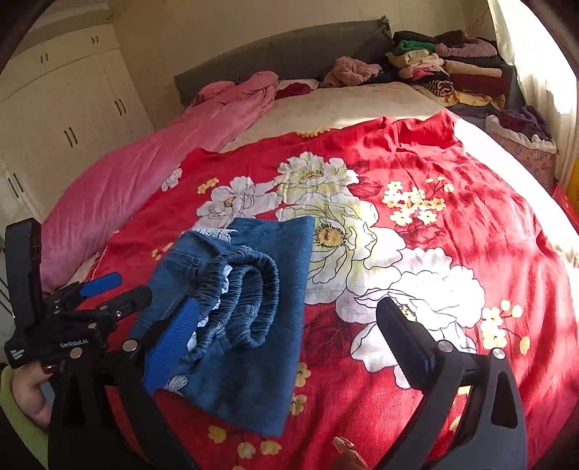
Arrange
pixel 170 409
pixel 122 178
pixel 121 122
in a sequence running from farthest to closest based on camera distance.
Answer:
1. pixel 121 122
2. pixel 122 178
3. pixel 170 409

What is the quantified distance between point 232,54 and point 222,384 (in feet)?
7.670

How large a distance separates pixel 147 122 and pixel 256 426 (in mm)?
3233

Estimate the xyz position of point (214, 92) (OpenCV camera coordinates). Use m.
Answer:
(-0.445, -0.885, 1.086)

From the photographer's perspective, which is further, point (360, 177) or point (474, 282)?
point (360, 177)

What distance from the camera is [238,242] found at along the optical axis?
0.260 meters

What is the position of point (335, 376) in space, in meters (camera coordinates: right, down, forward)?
(0.040, 0.114, 0.153)

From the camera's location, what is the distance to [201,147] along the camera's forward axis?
690mm

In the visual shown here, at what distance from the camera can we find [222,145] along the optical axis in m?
0.772

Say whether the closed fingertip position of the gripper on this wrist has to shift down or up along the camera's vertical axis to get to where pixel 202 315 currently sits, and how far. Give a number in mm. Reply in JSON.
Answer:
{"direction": "down", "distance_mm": 24}

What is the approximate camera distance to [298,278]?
0.206m

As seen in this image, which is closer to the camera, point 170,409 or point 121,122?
point 170,409

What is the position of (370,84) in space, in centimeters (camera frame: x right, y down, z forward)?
(56.3, -103.3, 116.3)

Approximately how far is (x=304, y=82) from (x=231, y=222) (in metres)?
1.656

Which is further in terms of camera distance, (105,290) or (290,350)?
(105,290)

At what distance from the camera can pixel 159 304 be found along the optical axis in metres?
0.199

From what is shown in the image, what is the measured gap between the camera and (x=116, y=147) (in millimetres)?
1833

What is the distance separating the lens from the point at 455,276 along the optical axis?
6.73 inches

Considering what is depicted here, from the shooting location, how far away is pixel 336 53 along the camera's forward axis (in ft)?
4.366

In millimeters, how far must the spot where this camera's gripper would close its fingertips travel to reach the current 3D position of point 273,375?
75

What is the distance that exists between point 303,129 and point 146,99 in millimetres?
2689

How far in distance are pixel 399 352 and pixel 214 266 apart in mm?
153

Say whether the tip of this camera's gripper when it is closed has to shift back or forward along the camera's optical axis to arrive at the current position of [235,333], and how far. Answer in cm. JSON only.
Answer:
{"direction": "forward", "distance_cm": 3.3}

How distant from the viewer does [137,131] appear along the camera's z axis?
6.844 ft

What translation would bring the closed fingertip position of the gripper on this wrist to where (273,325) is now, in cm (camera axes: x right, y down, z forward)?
(-1.3, 3.8, 5.0)

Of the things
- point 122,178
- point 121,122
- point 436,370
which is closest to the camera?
point 436,370

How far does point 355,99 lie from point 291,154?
0.751 metres
